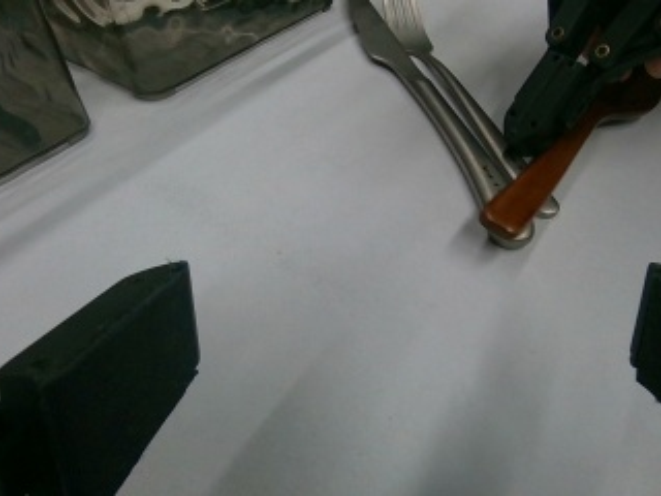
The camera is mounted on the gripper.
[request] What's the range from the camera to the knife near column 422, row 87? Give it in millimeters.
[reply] approx. 222 mm
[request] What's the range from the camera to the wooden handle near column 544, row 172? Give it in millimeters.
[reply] approx. 179 mm
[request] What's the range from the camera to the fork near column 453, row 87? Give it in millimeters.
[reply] approx. 227 mm
